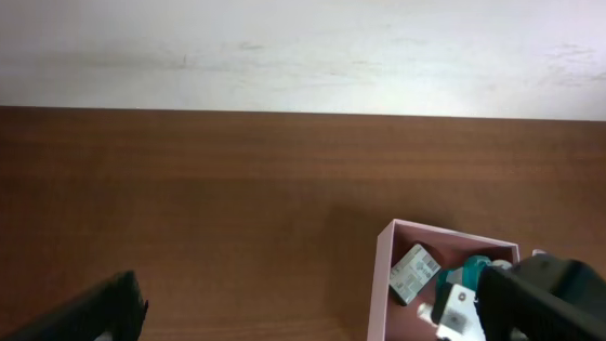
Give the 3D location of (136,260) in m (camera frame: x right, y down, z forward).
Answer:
(-0.263, 0.143, 0.568)

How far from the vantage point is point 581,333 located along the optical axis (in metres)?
0.059

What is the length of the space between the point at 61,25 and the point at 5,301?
0.414 metres

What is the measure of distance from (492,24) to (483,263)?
35.8 centimetres

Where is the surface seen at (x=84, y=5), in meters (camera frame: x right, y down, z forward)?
(-0.304, -0.230, 0.491)

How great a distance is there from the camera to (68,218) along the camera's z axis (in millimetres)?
593

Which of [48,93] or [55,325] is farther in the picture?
[48,93]

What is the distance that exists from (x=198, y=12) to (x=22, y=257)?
1.532 ft

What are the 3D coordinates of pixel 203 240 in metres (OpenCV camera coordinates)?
(-0.163, 0.116, 0.588)

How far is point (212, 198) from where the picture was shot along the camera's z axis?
0.623 metres

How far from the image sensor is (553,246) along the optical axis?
618mm

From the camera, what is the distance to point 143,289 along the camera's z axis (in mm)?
548

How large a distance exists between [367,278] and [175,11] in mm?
500

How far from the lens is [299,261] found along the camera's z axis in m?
0.581

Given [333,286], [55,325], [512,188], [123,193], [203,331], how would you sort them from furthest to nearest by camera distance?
[512,188]
[123,193]
[333,286]
[203,331]
[55,325]

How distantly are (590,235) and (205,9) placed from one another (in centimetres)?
77.1

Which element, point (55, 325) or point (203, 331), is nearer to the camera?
point (55, 325)

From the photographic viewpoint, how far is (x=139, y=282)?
0.553 metres

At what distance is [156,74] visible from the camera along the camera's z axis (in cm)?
61.5

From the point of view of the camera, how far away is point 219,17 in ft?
1.675

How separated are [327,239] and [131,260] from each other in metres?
0.317

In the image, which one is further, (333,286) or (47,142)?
(47,142)

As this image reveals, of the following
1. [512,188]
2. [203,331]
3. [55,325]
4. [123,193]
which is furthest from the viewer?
[512,188]
